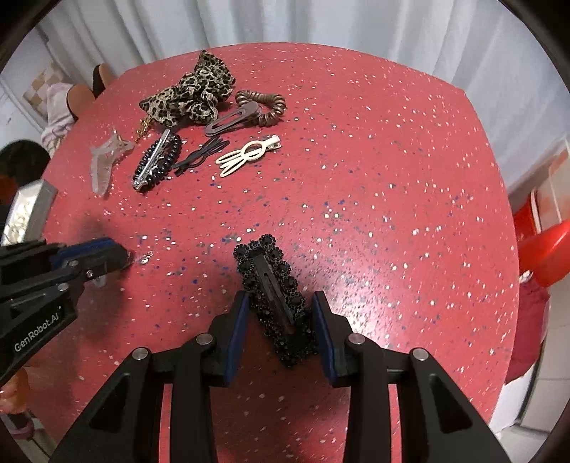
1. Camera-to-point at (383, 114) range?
178 millimetres
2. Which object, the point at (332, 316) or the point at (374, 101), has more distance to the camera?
The point at (374, 101)
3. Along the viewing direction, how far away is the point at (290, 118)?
180 millimetres
